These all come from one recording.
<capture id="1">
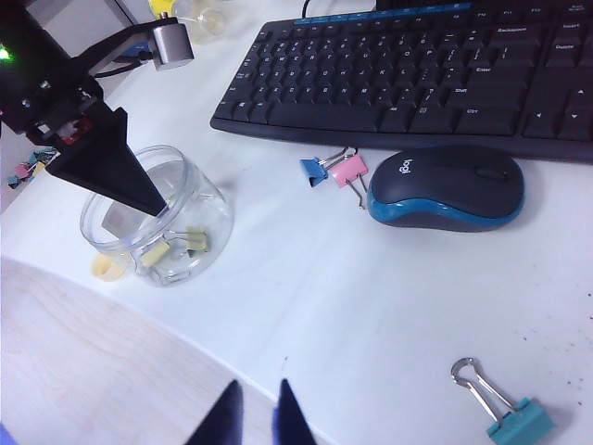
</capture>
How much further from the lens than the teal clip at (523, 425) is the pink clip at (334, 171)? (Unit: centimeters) With the teal clip at (523, 425) set to zero depth, the pink clip at (334, 171) sits at 15.0 cm.
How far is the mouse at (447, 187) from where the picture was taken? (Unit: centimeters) The camera is separated from the mouse at (447, 187) by 25.7 cm.
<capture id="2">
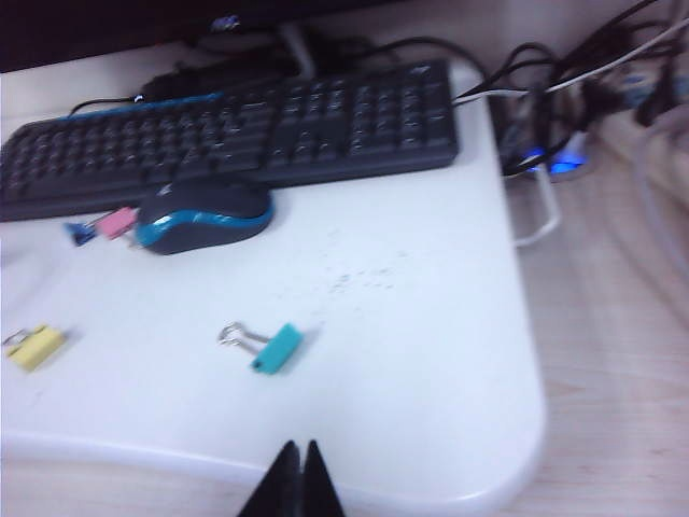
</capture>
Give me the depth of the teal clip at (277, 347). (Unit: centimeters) Along the camera's viewing axis, the teal clip at (277, 347) is 24.4 cm out.
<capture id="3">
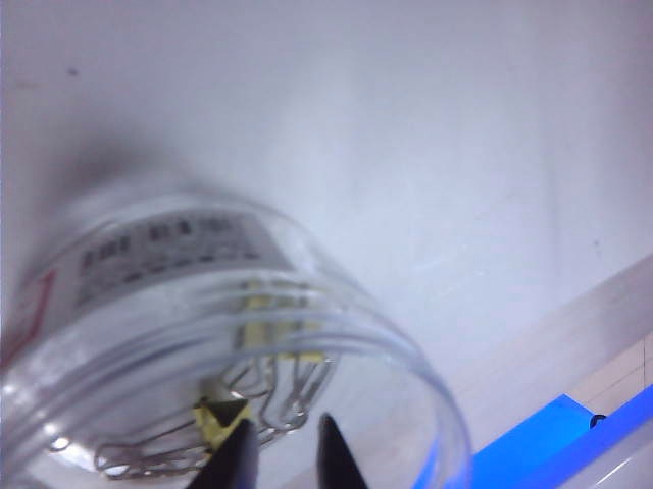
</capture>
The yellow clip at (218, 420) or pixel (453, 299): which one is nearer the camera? From the camera's viewpoint, the closer of the yellow clip at (218, 420) and pixel (453, 299) is the yellow clip at (218, 420).
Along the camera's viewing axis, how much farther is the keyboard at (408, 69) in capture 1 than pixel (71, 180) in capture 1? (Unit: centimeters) With pixel (71, 180) in capture 1 set to zero depth, the keyboard at (408, 69) in capture 1 sits at 6.6 cm.
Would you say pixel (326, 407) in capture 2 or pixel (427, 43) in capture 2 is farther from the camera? For pixel (326, 407) in capture 2 versus pixel (427, 43) in capture 2, the deeper object is pixel (427, 43) in capture 2.
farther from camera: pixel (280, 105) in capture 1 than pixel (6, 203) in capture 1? No
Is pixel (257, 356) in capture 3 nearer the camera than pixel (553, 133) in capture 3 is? Yes
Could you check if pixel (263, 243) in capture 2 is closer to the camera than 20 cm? No
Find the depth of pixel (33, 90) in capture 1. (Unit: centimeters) The estimated depth of pixel (33, 90) in capture 1 from the camera is 25.8 cm.
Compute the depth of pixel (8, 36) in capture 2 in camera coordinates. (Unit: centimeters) The depth of pixel (8, 36) in capture 2 is 48.0 cm.
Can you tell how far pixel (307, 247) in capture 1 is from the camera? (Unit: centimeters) The depth of pixel (307, 247) in capture 1 is 31.8 cm.
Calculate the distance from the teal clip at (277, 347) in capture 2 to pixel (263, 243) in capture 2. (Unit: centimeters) Pixel (263, 243) in capture 2 lies at a distance from the teal clip at (277, 347) in capture 2 of about 10.6 cm.
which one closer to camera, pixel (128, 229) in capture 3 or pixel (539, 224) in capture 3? Comparing pixel (128, 229) in capture 3 with pixel (539, 224) in capture 3, the nearer to the camera is pixel (128, 229) in capture 3.
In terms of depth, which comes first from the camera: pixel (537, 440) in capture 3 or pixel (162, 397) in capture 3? Measured from the camera, the closer of pixel (537, 440) in capture 3 and pixel (162, 397) in capture 3 is pixel (162, 397) in capture 3.
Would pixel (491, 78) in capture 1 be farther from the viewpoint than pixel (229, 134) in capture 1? No
